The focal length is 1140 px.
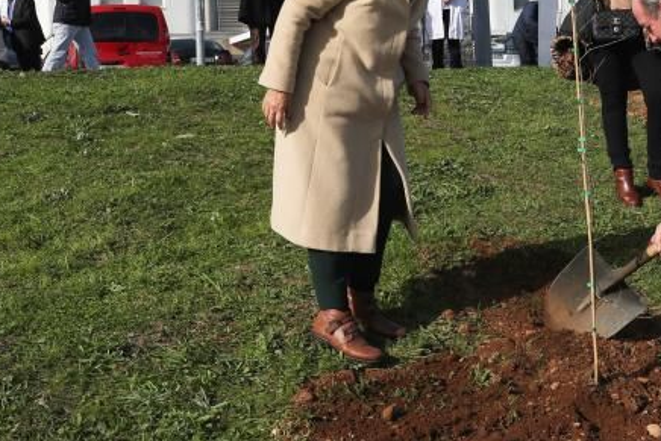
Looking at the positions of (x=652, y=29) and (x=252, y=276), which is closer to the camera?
(x=652, y=29)

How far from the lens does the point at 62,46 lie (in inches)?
551

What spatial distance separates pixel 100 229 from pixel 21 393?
1.87 metres

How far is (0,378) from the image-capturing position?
4.85m

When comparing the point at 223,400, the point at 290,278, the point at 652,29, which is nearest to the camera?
the point at 652,29

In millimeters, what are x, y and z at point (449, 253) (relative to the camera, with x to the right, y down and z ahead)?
(636, 178, 6094)

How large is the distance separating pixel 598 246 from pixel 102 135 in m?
3.97

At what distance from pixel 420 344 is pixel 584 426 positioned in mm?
967

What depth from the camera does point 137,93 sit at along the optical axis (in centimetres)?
988

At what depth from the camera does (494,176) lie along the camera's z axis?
7568mm

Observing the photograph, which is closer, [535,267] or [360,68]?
[360,68]

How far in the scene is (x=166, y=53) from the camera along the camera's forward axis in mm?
23349

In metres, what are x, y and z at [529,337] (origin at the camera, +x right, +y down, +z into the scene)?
(0.88, 0.52, 5.04)

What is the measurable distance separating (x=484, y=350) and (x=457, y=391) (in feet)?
1.31

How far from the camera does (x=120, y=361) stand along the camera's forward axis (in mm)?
4990

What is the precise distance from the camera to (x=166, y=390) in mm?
4755

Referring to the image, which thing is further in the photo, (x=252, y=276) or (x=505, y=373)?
(x=252, y=276)

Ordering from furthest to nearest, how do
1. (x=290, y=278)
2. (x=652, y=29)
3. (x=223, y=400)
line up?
(x=290, y=278) → (x=223, y=400) → (x=652, y=29)

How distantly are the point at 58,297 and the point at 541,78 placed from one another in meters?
6.90

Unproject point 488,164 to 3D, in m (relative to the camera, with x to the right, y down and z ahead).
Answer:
(1.10, -0.39, 7.88)

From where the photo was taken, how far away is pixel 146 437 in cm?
444

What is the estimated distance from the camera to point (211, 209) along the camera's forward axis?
6.86 m

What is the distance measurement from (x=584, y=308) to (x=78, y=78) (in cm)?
673
